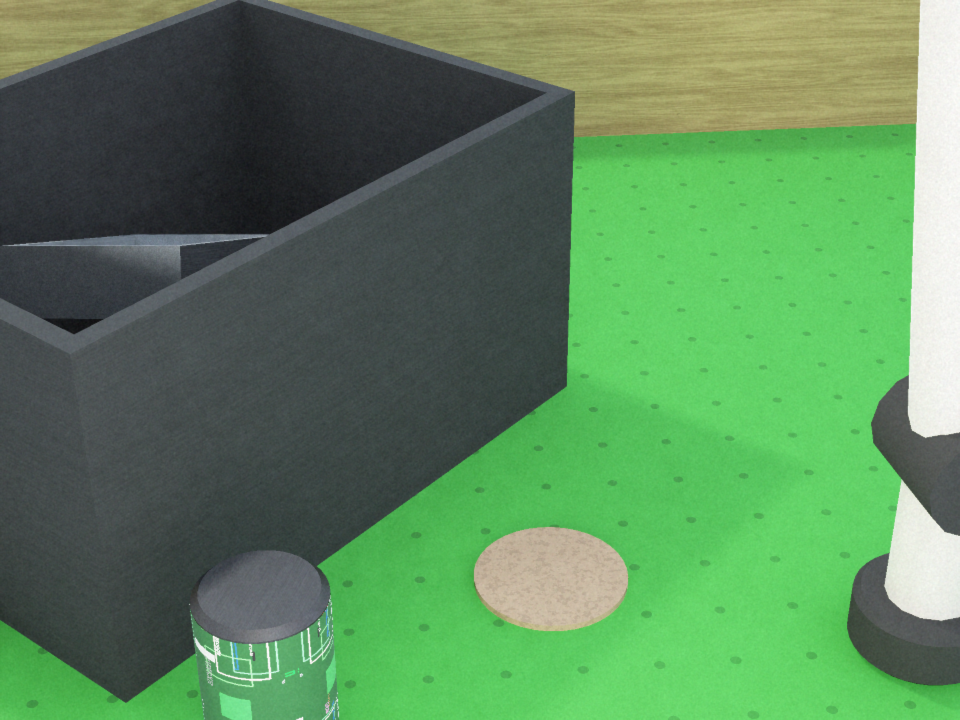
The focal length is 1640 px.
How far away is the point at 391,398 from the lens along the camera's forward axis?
0.98 m

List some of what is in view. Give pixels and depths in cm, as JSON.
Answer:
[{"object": "coaster", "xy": [550, 579], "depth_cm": 96.0}]

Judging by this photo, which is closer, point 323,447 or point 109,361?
point 109,361

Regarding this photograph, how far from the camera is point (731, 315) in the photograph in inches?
48.30

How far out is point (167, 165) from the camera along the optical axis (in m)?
1.17

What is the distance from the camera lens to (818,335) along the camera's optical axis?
1.20 m

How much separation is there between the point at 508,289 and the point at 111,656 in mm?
342

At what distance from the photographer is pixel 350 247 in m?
0.90

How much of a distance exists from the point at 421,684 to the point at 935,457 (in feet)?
0.98

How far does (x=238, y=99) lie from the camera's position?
1206 millimetres

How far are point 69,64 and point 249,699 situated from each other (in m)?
0.49

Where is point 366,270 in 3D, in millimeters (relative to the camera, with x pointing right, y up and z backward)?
(-64, 50, -921)

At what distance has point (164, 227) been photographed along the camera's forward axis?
1190 mm

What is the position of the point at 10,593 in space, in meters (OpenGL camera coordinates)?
(-0.262, -0.130, -0.914)

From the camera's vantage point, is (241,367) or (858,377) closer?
(241,367)

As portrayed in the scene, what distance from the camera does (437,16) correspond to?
1.43m

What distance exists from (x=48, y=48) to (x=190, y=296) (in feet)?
2.25

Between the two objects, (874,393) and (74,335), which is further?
(874,393)
